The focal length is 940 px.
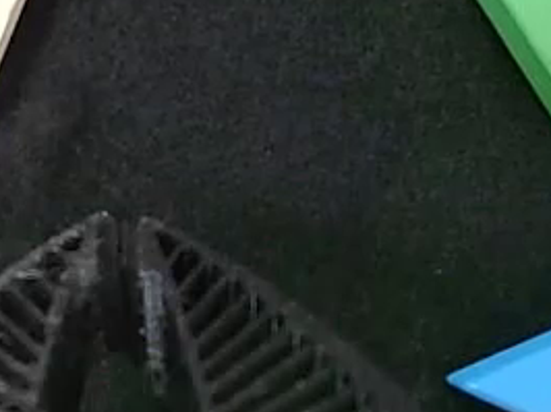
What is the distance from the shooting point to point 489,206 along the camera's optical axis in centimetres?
16.7

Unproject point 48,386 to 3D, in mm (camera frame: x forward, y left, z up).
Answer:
(101, 24, -19)

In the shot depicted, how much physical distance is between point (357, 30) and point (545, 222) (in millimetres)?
47

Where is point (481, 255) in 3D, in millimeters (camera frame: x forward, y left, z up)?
(166, -35, -8)

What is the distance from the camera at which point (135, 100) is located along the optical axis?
0.153 metres

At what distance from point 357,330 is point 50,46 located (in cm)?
6.9

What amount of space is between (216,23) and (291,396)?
0.251ft

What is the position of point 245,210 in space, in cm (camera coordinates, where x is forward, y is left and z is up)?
(15.7, 0.5, -0.1)

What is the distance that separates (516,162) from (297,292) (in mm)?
46

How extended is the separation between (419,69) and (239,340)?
0.244 feet

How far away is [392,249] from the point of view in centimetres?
16.3

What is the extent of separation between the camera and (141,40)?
154 mm

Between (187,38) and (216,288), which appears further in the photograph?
(187,38)

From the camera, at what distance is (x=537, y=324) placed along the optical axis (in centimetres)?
16.8

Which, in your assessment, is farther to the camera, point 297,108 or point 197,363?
point 297,108

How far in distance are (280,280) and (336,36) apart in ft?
0.141

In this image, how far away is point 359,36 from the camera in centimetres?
16.3

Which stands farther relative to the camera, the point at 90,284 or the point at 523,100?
the point at 523,100

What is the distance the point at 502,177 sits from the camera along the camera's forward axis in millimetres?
168

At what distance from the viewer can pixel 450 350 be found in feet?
0.538

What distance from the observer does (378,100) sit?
0.536ft
